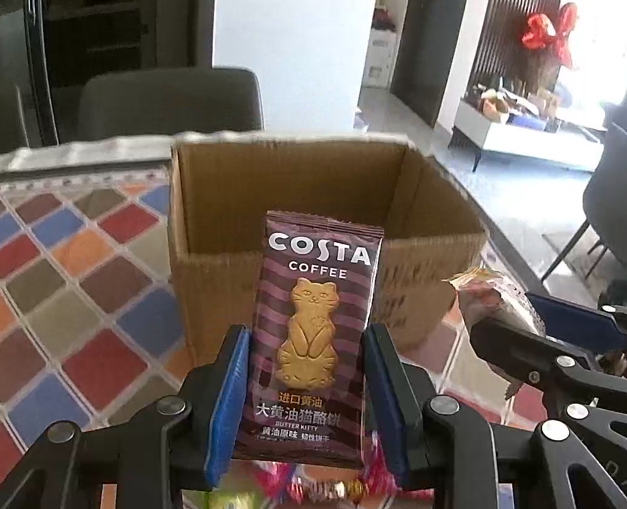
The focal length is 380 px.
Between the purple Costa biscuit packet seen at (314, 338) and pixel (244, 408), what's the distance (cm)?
3.2 centimetres
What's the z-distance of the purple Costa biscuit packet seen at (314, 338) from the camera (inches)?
4.7 inches
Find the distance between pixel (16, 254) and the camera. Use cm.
37.5 centimetres
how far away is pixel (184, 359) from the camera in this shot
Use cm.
32.2 centimetres
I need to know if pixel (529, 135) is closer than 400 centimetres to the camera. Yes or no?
yes
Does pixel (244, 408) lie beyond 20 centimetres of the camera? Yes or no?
no
